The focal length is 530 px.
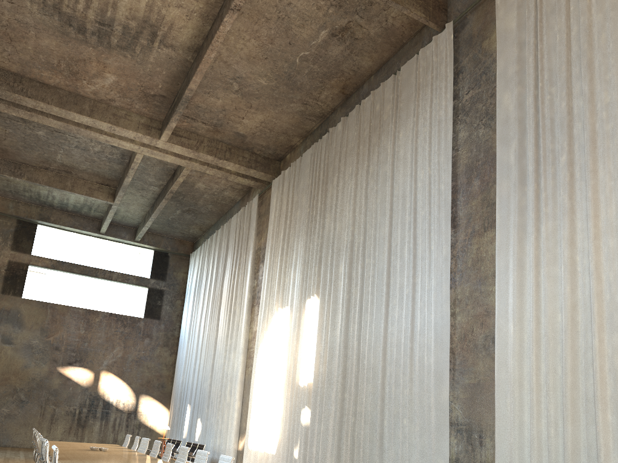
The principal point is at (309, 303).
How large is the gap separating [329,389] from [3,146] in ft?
44.1

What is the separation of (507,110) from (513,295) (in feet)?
9.41

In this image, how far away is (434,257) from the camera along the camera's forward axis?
8666 millimetres

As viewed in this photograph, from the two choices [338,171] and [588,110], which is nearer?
[588,110]

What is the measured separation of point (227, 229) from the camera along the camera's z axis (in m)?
19.3

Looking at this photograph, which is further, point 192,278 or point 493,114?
point 192,278

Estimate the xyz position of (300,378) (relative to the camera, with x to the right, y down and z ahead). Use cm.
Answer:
(-18, 172, 1203)

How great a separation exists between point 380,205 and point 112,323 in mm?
15447

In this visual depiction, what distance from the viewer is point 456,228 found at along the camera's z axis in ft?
28.2

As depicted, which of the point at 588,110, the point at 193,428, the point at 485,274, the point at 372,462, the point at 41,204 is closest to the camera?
the point at 588,110

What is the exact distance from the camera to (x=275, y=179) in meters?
15.8

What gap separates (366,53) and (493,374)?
7636mm

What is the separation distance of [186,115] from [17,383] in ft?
41.6

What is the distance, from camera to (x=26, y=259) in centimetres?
2101

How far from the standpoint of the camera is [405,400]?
8.65 m

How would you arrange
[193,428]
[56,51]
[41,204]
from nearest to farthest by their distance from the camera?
[56,51] < [193,428] < [41,204]

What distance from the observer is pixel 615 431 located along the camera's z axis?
560 cm

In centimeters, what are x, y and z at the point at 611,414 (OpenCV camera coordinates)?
(323, 119, 567)

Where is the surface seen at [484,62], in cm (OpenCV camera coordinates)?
(289, -396, 872)

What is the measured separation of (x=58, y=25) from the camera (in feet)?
37.0

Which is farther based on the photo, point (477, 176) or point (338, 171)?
point (338, 171)

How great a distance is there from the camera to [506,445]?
6767mm

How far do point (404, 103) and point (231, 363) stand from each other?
30.1 feet
